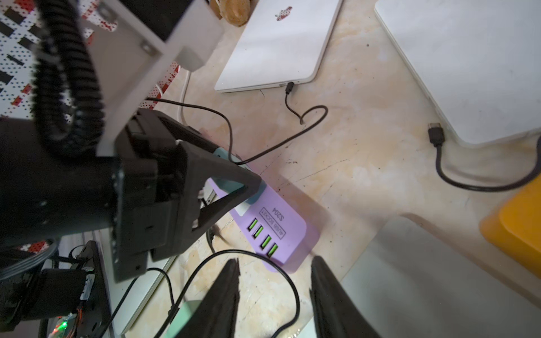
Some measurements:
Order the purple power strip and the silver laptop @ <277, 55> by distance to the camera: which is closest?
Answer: The purple power strip.
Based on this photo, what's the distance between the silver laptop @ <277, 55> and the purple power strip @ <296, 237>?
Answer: 26.8 centimetres.
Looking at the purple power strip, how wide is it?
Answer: 6.7 centimetres.
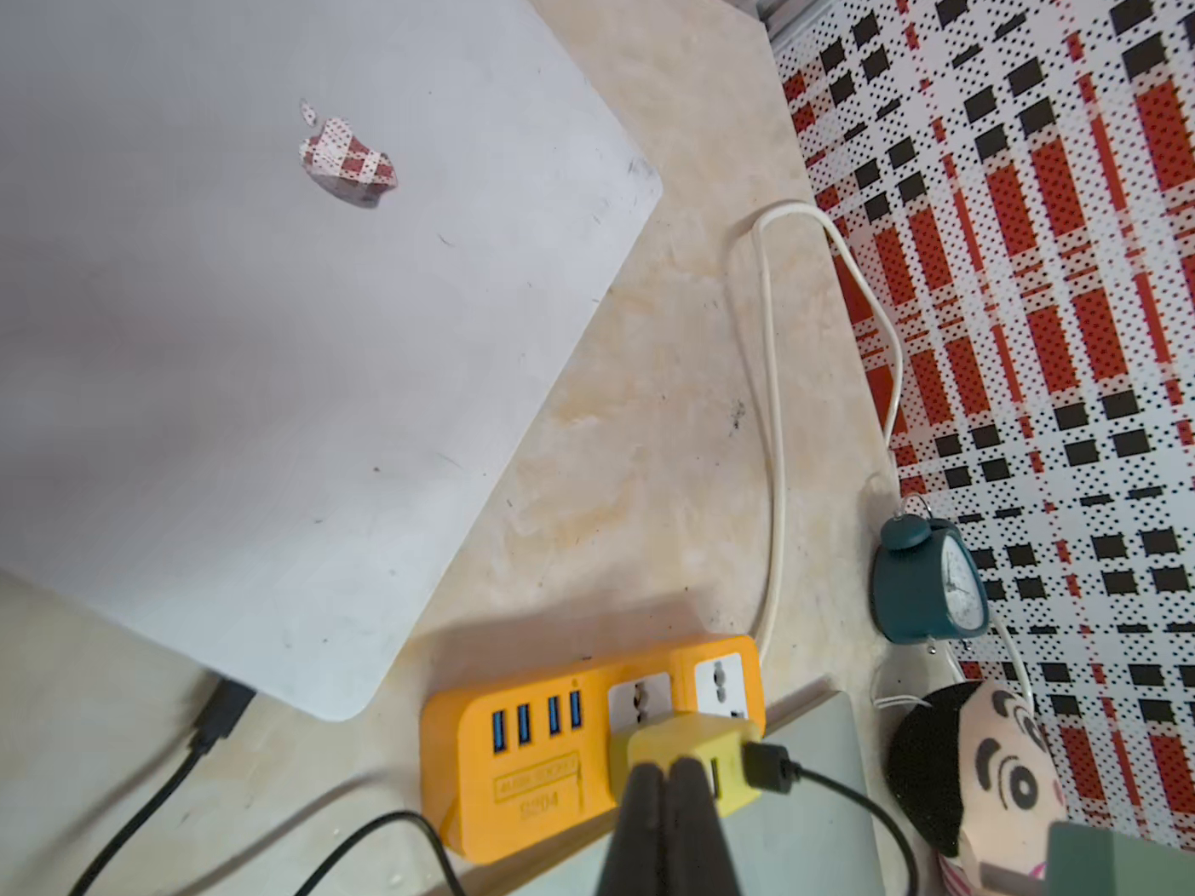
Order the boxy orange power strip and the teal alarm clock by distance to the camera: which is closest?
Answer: The boxy orange power strip.
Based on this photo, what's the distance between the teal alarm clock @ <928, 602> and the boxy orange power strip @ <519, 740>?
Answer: 32.1 centimetres.
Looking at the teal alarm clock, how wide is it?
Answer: 8.3 centimetres.
